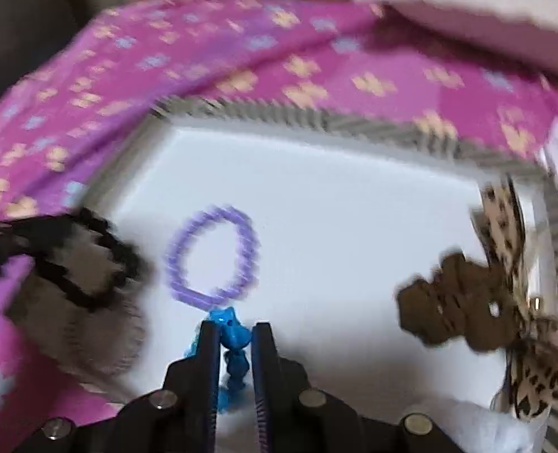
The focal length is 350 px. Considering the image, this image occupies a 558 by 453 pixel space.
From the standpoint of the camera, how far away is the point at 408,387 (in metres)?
0.160

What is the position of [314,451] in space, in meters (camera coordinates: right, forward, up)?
(0.009, 0.062, -0.048)

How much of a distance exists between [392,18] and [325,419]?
52.8 cm

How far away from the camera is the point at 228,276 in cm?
21.0

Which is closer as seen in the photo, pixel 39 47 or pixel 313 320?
pixel 313 320

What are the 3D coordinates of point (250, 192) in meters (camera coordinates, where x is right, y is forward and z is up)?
(-0.021, 0.250, 0.025)

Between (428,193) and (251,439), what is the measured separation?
0.649 ft

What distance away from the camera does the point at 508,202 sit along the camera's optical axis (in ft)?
0.580

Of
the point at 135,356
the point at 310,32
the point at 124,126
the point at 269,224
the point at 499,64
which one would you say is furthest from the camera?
the point at 310,32

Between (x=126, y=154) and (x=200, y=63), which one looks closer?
(x=126, y=154)

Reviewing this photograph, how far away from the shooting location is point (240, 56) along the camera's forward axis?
1.322ft

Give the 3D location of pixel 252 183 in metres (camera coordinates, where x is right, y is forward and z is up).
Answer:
(-0.020, 0.256, 0.032)

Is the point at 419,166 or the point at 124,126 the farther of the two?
the point at 124,126

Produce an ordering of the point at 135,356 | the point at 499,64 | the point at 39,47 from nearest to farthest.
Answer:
the point at 135,356 → the point at 499,64 → the point at 39,47

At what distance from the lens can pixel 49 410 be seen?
16.2 cm

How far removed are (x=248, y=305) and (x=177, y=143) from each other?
17.4cm

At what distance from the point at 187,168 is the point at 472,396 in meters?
0.262

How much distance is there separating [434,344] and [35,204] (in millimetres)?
355

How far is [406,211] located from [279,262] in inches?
3.76

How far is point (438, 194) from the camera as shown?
232mm

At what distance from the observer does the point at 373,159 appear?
0.844ft

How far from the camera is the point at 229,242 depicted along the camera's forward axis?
22.5 cm

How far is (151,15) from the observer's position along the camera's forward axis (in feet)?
1.904
